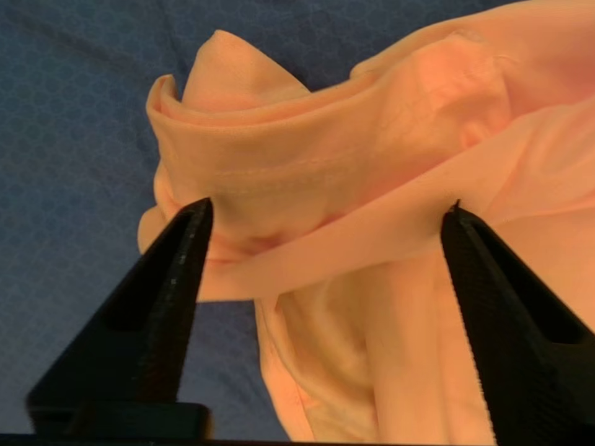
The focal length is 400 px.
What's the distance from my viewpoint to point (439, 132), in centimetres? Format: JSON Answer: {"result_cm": 12.1}
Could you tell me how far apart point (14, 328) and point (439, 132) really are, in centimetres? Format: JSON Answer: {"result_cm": 20.4}
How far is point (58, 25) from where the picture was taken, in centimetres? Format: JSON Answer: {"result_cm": 15.7}
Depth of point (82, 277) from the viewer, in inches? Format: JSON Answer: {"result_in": 7.0}
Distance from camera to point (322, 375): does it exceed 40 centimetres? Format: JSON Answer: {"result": false}
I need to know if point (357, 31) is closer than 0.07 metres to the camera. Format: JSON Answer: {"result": false}
